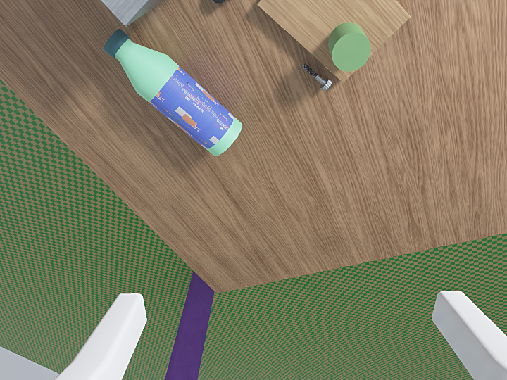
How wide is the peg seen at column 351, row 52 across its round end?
38 millimetres
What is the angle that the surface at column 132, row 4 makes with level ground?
0°
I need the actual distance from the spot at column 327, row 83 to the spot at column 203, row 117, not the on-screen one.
155 millimetres
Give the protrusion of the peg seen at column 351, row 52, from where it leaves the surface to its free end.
40 millimetres
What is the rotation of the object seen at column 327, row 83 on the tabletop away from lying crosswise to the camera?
38°
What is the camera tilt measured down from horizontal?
49°
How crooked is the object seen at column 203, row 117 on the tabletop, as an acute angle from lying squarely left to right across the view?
45°
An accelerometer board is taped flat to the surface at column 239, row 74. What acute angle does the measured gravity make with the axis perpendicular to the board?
0°
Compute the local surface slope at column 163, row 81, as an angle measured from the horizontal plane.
34°
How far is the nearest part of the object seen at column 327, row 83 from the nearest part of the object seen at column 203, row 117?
103 millimetres
